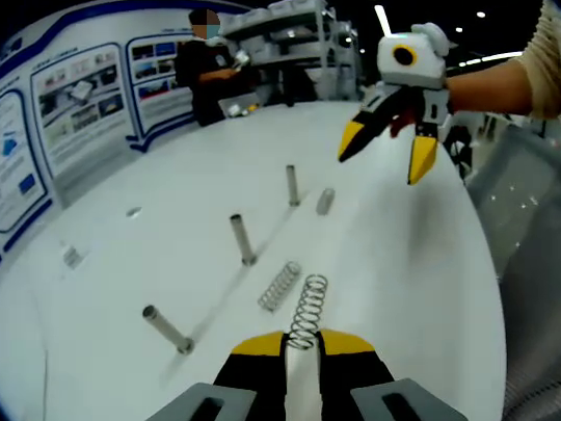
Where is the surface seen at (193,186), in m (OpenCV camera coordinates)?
(-0.179, -0.051, 0.429)

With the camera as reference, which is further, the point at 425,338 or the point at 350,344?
the point at 425,338

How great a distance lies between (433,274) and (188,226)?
1.049ft

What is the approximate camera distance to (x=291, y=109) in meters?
1.263

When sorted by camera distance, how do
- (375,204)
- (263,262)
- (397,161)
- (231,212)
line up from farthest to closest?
(397,161), (231,212), (375,204), (263,262)

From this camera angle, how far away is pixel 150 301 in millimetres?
195

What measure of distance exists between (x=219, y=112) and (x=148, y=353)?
1.530 meters

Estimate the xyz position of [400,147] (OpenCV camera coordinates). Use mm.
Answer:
(307, -171, 496)

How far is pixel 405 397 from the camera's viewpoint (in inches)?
1.50

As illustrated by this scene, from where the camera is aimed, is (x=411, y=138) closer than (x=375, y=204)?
No

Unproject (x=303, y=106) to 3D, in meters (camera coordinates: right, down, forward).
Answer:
(0.147, -0.707, 1.375)

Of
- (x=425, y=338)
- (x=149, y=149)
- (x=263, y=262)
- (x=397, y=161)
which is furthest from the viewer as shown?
(x=149, y=149)

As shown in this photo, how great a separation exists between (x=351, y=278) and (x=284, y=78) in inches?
95.55

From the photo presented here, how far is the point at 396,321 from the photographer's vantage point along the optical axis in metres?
0.145

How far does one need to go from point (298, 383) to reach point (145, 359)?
13.8 cm

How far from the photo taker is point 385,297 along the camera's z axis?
166 millimetres

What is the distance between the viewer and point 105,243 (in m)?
0.305

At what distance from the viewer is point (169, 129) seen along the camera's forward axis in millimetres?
2091

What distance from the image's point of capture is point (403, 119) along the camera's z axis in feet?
0.829

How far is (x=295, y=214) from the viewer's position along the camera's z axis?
29.3cm

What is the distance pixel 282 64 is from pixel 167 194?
8.467ft

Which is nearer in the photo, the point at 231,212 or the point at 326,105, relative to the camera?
the point at 231,212

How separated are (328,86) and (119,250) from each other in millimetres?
2576
